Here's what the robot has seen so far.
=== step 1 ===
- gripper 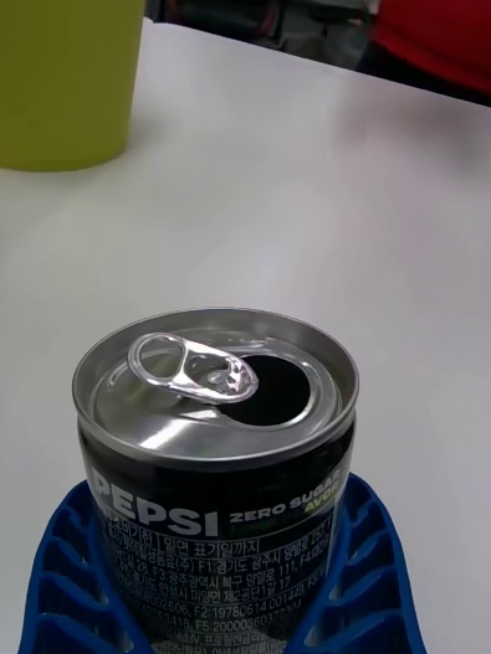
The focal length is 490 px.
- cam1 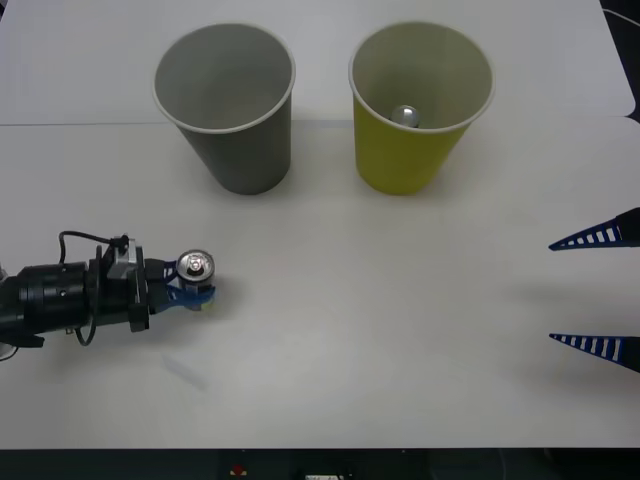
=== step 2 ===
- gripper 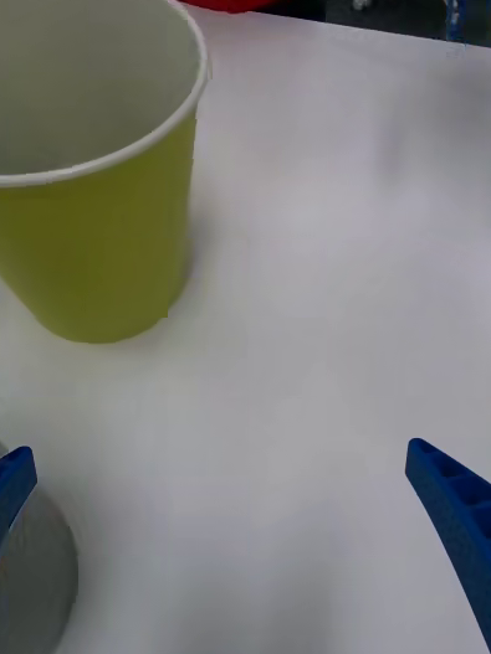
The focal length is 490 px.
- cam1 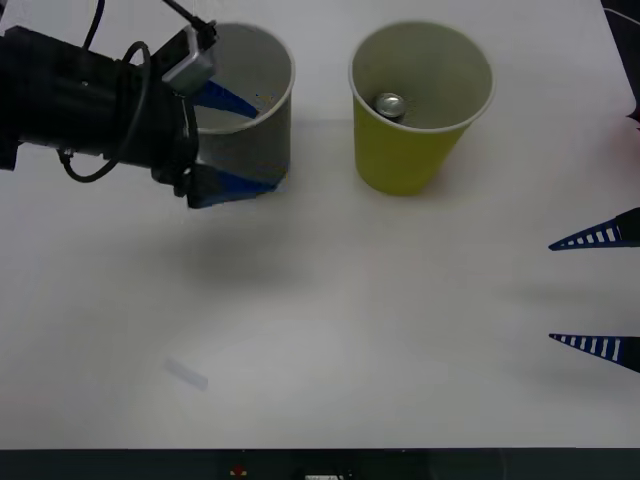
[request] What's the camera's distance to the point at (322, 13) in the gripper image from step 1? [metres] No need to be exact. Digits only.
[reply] 3.23
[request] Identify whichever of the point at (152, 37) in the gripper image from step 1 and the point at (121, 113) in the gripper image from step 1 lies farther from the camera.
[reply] point at (152, 37) in the gripper image from step 1
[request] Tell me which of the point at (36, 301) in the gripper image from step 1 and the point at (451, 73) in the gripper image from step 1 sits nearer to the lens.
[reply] point at (36, 301) in the gripper image from step 1
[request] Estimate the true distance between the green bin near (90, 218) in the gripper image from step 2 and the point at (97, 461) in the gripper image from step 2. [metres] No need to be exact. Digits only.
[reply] 0.21
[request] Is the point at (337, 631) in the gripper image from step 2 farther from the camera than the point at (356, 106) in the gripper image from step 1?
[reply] Nope.
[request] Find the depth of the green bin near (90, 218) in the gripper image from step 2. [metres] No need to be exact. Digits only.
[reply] 0.27
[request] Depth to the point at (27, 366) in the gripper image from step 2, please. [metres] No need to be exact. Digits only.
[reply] 0.43
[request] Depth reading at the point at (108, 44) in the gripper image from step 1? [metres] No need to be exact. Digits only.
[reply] 0.35
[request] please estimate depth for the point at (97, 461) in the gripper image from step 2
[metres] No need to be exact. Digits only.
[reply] 0.39
